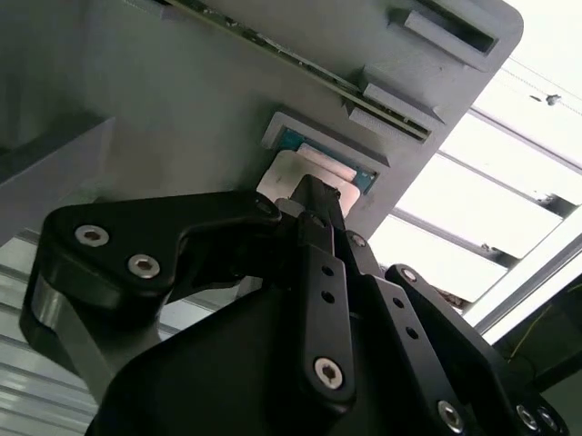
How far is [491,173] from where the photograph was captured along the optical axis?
0.179 m

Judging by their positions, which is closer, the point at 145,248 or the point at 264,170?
the point at 145,248

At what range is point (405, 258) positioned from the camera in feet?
0.685

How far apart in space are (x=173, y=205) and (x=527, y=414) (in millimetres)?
98

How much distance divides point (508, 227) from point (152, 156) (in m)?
0.191

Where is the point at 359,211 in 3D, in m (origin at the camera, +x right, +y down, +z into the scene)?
(0.036, -0.002, 0.185)

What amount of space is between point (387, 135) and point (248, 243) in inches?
2.84

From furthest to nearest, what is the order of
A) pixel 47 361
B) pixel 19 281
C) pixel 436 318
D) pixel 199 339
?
pixel 47 361
pixel 19 281
pixel 436 318
pixel 199 339

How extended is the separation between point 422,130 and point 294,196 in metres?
0.059

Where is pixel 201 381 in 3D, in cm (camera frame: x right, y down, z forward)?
(-1.5, 2.8, 6.1)

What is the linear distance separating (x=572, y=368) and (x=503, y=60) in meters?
1.780

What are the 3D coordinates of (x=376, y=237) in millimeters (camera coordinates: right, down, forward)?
(49, 12, 202)

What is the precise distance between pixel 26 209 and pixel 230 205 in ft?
0.271

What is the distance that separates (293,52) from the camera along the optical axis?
14.8 centimetres

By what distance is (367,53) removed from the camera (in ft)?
0.483

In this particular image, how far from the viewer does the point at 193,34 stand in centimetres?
14.8

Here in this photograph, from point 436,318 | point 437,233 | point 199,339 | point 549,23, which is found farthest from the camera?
point 437,233

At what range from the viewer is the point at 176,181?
0.185 meters

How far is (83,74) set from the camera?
6.30 inches

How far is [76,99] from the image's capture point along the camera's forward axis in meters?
0.166

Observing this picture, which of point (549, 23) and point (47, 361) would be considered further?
point (47, 361)

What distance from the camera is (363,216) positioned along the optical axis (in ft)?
0.614

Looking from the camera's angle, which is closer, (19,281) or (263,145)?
(263,145)
